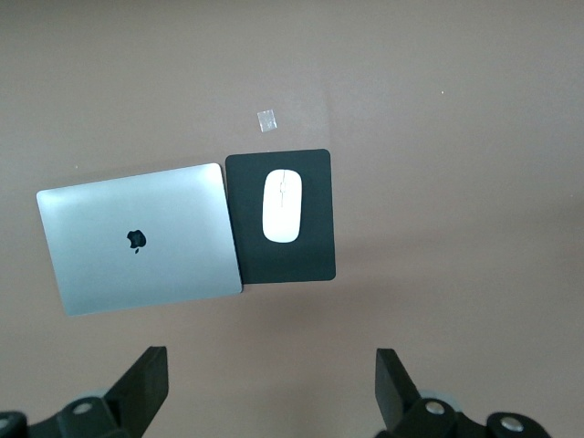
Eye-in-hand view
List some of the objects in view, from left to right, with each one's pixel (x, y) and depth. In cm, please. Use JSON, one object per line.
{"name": "silver laptop", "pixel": [156, 238], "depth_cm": 55.6}
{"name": "clear tape piece", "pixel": [266, 119], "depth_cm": 53.7}
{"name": "white computer mouse", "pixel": [282, 199], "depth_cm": 53.9}
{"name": "black mouse pad", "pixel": [311, 256], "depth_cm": 56.3}

